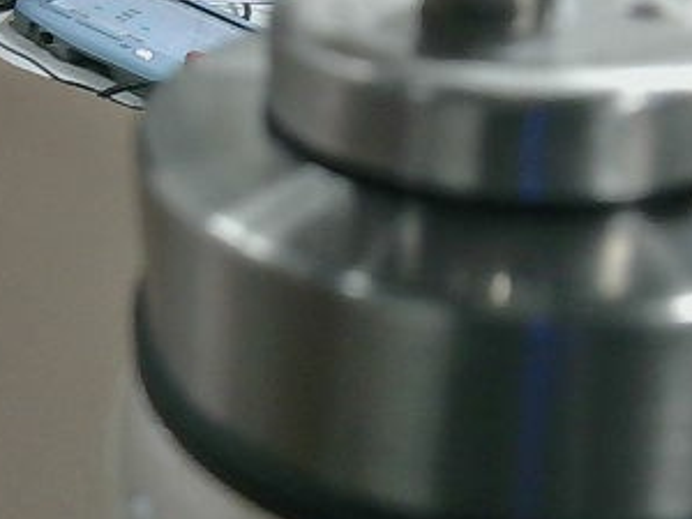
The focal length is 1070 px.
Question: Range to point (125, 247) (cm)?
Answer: 50.7 centimeters

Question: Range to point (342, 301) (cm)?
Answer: 24.8 centimeters

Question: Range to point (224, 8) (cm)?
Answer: 107.5 centimeters

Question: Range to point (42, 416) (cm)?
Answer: 39.0 centimeters

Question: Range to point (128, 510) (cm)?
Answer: 34.2 centimeters

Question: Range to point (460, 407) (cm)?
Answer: 25.2 centimeters

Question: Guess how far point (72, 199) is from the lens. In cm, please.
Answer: 52.4 centimeters

